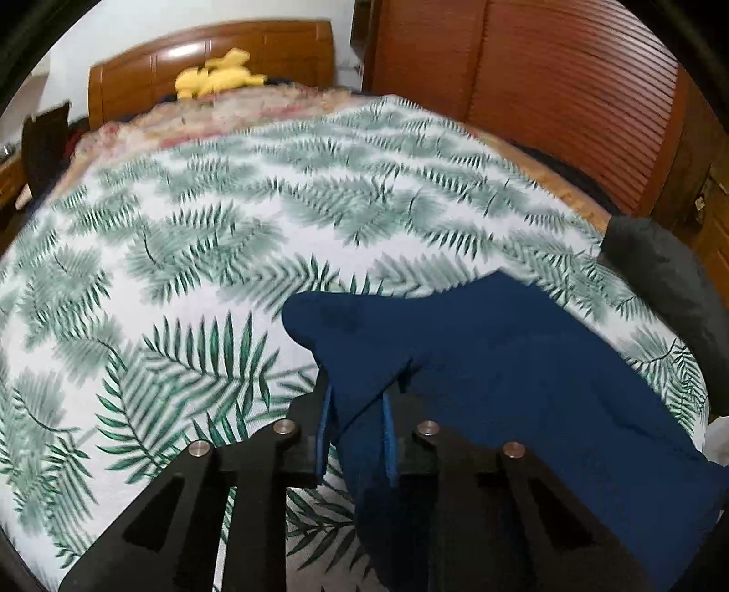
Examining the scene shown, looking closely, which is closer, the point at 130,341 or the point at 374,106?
the point at 130,341

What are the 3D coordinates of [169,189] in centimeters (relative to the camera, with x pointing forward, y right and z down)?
(34.5, -29.9, -18.7)

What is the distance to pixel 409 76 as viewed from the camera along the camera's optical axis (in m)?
0.877

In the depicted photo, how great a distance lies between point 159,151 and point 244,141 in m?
0.251

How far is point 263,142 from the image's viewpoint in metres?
0.491

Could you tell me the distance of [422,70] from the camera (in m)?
0.801

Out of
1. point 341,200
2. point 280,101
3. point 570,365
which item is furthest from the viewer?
point 280,101

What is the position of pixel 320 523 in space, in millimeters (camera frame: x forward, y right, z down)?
(113, -19, 113)

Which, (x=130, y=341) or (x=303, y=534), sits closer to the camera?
(x=303, y=534)

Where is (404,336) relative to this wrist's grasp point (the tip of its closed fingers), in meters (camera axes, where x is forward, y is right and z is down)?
(0.052, 0.031, -0.015)

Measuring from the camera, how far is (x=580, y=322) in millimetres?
209

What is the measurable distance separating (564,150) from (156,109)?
1.531m

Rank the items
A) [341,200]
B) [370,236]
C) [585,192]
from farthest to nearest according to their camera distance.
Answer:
[585,192] → [341,200] → [370,236]

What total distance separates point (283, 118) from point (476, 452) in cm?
89.0

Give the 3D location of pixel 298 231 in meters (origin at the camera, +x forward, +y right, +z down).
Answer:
(0.279, -0.061, -0.078)

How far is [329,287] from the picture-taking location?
22.8 cm

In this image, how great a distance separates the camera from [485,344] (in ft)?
0.605

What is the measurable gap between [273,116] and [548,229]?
80.9 cm

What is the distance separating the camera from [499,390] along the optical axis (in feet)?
0.523

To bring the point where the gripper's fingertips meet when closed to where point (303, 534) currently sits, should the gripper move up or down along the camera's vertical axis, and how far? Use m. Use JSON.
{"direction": "down", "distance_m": 0.083}

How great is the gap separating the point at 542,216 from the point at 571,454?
36.2 centimetres

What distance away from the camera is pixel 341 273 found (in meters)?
0.240

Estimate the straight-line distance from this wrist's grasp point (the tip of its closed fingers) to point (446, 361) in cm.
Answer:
7.1

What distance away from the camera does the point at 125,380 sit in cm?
14.9

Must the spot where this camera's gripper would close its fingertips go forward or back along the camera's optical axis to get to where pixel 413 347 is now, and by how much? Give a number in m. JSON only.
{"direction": "forward", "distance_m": 0.046}

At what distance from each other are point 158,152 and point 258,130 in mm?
268

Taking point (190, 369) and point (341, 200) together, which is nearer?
point (190, 369)
